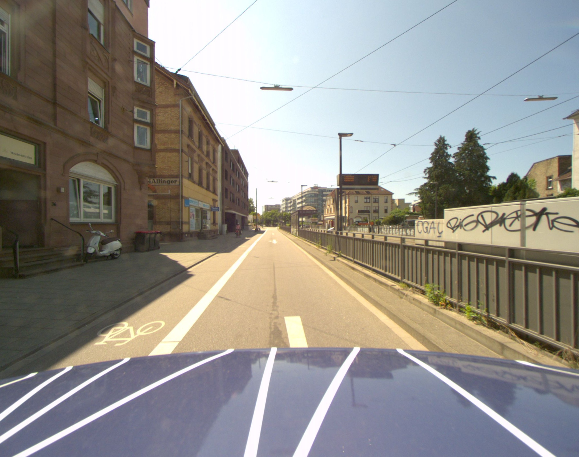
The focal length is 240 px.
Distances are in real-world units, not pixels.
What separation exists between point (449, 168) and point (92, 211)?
155 ft

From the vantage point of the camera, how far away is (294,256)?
1212cm

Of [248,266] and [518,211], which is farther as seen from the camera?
[518,211]

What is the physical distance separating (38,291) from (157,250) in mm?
8231

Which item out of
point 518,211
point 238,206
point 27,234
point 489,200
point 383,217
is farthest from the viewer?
point 383,217

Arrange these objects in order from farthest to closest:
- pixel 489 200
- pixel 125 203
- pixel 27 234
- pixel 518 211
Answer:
1. pixel 489 200
2. pixel 518 211
3. pixel 125 203
4. pixel 27 234

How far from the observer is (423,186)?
43904 mm

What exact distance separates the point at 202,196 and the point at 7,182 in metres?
17.9

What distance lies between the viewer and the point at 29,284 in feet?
19.1

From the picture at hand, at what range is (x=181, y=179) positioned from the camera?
19.3 metres

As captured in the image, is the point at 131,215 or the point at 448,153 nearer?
the point at 131,215

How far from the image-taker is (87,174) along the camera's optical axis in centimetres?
922

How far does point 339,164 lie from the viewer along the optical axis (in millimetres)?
9357

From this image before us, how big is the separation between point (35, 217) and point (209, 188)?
70.1 ft

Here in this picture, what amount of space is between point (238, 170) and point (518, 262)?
5186 centimetres

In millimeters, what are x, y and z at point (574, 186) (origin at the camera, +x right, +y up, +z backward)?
(23150, 3479, -21596)

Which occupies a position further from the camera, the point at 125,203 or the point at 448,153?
the point at 448,153

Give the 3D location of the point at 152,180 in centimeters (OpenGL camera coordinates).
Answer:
(-1120, 387, -1908)

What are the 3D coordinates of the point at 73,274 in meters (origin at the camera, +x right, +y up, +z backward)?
(-6.62, -1.40, -7.06)

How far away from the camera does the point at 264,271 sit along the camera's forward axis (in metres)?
8.55

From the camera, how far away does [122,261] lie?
31.8ft

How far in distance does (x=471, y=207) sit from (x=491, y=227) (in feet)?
152

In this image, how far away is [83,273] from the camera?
7.27m
